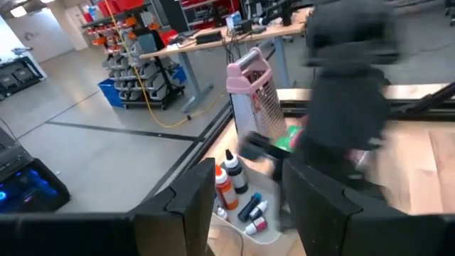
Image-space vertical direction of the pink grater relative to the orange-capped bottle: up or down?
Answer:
up
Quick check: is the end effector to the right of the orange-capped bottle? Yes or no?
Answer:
yes
